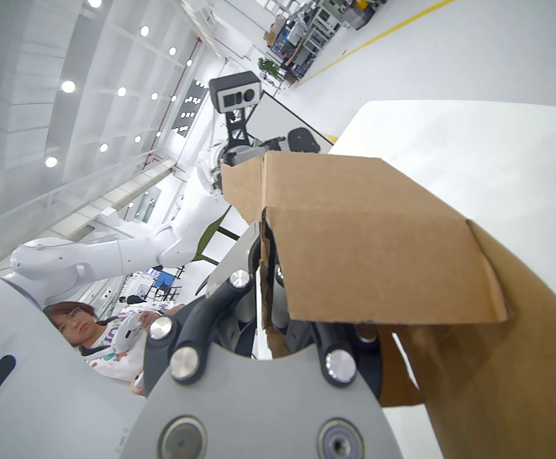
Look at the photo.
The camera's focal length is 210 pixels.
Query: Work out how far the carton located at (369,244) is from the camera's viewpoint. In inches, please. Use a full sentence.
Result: The distance from the camera to the carton located at (369,244) is 2.9 inches.
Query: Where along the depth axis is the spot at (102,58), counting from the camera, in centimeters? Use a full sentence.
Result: The depth of the spot at (102,58) is 359.9 centimeters.
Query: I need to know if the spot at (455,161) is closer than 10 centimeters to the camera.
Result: No
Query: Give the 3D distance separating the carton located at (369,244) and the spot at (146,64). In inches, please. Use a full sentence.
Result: From the carton located at (369,244) to the spot at (146,64) it is 255.7 inches.
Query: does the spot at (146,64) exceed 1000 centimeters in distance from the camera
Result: No
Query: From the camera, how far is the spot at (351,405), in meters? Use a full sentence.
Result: Along the camera's viewing axis, the spot at (351,405) is 0.048 meters out.
